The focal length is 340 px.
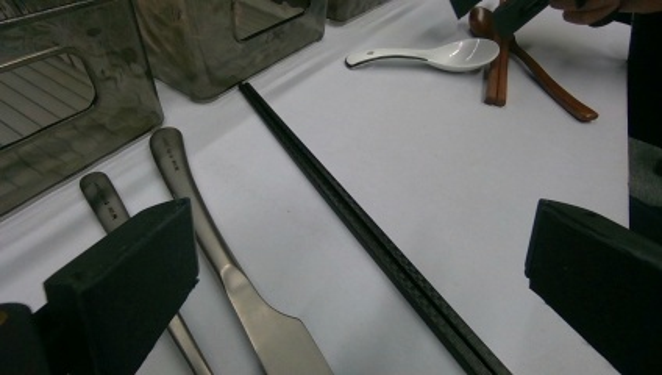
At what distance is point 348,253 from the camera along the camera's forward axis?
0.544 ft

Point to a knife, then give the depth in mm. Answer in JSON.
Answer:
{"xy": [234, 282], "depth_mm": 146}

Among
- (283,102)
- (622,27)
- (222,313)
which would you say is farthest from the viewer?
(622,27)

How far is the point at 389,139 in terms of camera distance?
0.748 ft

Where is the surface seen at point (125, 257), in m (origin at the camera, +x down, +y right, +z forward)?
(0.012, -0.037, 0.060)

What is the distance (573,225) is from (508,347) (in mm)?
98

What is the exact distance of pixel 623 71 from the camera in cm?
34.3

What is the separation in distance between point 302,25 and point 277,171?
14.7 centimetres

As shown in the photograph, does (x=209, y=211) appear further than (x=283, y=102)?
No

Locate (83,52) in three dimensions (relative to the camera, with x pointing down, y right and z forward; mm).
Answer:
(-60, -111, 150)

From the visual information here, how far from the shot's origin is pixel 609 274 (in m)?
0.06

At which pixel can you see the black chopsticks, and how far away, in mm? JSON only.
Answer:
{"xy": [367, 235], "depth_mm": 172}

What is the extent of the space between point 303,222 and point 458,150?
0.12 meters

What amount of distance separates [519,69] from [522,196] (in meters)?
0.17

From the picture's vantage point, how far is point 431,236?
0.18 m

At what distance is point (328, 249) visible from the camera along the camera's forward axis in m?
0.17

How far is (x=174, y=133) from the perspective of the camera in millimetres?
198

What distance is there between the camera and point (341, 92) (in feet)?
0.84

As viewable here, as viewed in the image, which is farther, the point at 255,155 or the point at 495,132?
the point at 495,132
